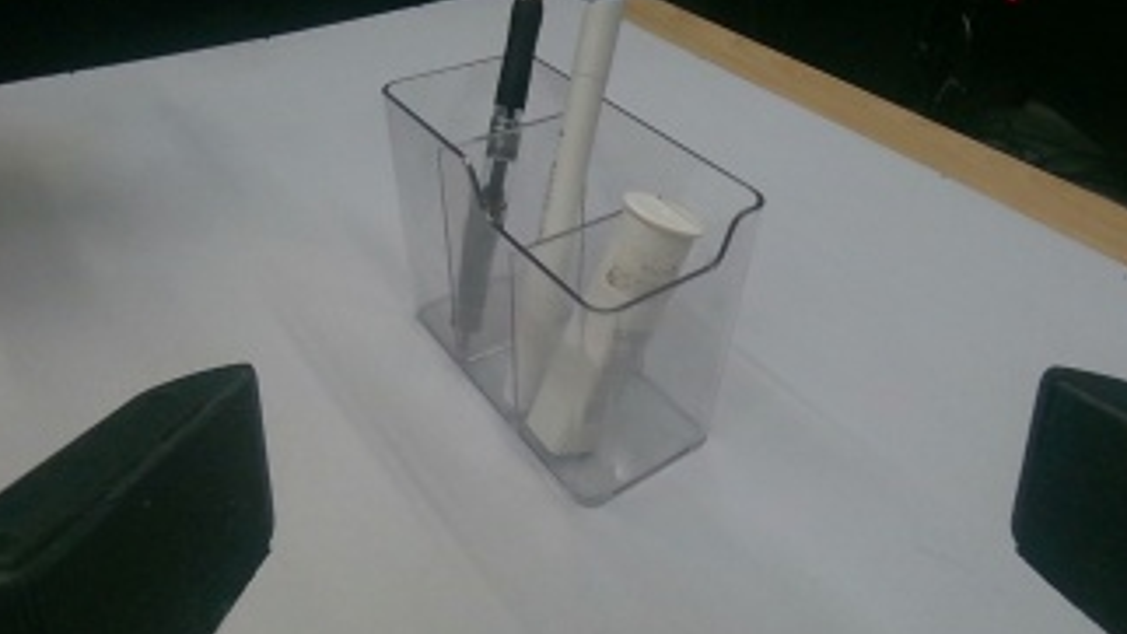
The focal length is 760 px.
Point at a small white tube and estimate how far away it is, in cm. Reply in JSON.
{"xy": [603, 338], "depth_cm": 20.3}
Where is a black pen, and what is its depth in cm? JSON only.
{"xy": [523, 47], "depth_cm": 27.6}
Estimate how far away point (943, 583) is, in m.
0.238
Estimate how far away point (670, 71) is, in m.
0.527
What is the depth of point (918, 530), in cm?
25.2
